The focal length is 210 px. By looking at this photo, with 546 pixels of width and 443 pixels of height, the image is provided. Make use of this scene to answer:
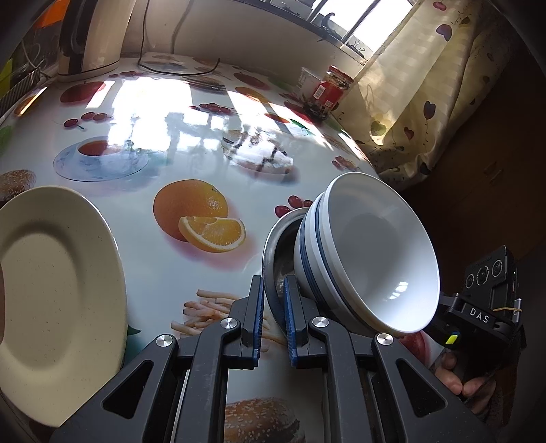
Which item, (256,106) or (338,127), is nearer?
(256,106)

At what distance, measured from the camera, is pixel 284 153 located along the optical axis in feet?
0.907

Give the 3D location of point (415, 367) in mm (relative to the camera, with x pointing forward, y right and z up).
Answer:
(46, 49, -47)

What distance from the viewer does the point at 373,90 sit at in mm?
480

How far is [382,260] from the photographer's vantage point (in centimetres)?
15.2

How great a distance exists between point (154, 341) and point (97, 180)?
0.153 metres

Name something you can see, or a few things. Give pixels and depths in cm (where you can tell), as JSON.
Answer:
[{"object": "steel bowl", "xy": [276, 252], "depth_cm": 13.5}, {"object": "cream electric kettle", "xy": [91, 37]}, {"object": "pale curtain", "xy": [426, 85]}, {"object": "cream plate", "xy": [51, 300]}]

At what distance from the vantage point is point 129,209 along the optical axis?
0.136 metres

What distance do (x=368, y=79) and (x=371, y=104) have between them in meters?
0.086

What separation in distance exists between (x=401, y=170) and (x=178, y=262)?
0.698 m

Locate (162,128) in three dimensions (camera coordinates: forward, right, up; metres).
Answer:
(0.198, -0.125, 0.115)

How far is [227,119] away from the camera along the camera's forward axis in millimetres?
263

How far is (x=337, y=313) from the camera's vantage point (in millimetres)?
96

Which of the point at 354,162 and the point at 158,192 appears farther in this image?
the point at 354,162

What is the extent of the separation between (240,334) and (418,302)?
0.127 metres

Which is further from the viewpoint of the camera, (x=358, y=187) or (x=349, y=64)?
(x=349, y=64)

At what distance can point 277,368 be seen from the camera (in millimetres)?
126

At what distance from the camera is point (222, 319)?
0.263 feet
